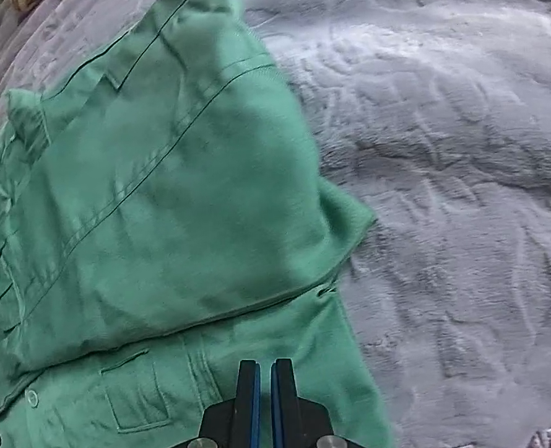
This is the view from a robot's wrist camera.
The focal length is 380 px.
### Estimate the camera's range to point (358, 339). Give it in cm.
14.1 centimetres

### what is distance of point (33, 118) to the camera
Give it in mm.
299 millimetres

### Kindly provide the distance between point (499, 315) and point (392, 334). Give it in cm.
4.2 centimetres

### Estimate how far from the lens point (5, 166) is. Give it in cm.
33.3 centimetres

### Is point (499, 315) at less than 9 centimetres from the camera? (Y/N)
N

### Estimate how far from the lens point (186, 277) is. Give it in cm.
16.9 centimetres

